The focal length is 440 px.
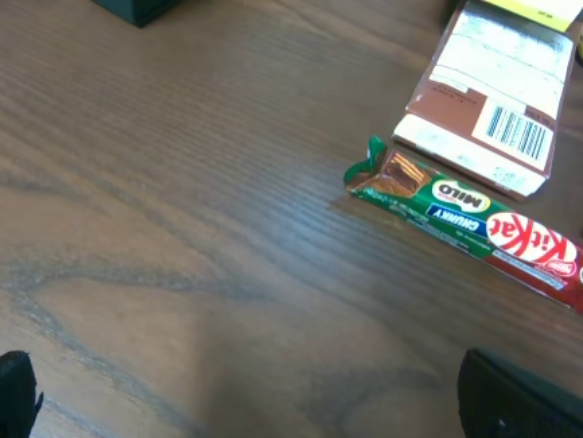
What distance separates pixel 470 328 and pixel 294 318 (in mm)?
81

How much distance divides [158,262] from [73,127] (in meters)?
0.090

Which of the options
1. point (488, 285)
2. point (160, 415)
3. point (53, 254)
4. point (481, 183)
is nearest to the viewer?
point (160, 415)

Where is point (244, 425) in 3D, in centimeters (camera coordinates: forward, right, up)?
(16.6, -1.8, -8.0)

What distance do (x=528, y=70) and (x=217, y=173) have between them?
0.606ft

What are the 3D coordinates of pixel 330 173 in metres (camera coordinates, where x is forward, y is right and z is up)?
(0.235, 0.020, 0.024)

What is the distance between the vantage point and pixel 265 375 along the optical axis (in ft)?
0.582

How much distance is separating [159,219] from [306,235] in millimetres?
71

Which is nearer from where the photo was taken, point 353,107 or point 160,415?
point 160,415

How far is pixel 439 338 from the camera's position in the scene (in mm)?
202

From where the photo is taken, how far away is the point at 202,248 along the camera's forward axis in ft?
0.652

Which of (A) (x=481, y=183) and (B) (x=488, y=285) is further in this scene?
(A) (x=481, y=183)

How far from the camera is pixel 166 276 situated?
189 mm

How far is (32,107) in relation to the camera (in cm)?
21.8

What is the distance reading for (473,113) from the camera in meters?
0.240

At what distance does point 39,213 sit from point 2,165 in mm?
36

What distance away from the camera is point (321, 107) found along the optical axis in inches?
10.15

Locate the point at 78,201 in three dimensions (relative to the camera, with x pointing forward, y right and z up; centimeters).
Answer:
(19.7, -10.1, 0.8)

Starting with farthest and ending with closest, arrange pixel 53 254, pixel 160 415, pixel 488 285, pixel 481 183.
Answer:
pixel 481 183 → pixel 488 285 → pixel 53 254 → pixel 160 415

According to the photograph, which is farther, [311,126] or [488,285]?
[311,126]

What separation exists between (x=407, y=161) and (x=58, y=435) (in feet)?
0.621

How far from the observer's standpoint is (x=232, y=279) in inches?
7.66

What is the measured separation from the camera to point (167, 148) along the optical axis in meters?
0.222
